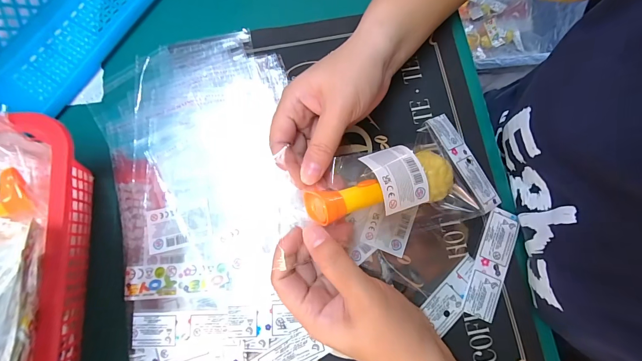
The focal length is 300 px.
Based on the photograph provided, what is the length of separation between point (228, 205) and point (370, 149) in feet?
0.474

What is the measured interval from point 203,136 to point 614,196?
0.318 metres

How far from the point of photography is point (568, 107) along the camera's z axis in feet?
0.684

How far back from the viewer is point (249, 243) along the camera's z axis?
0.265 metres

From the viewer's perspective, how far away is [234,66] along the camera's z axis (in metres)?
0.304

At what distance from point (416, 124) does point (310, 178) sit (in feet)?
0.438

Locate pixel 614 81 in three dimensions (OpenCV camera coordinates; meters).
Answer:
(0.182, -0.062, 0.185)

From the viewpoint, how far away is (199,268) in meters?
0.265

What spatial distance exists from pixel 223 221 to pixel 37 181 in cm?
16.8

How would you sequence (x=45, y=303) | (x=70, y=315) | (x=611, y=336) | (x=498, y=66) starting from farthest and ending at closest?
(x=498, y=66)
(x=70, y=315)
(x=45, y=303)
(x=611, y=336)

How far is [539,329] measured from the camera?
0.263 m

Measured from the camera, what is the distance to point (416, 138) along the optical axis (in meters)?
0.290

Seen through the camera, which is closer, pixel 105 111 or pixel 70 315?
pixel 70 315

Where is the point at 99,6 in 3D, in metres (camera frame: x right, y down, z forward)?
(-0.239, -0.188, 0.323)

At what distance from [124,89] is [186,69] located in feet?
0.226

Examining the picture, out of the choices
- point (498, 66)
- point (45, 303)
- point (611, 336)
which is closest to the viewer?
point (611, 336)

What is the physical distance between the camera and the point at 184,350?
254 millimetres

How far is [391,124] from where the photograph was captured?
29.4 cm

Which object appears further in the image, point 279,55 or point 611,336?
point 279,55

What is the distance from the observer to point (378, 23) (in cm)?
23.4

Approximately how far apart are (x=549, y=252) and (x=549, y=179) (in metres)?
0.056

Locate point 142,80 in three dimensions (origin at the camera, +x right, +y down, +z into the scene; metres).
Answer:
(-0.183, -0.103, 0.307)

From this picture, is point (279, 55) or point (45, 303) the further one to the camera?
point (279, 55)
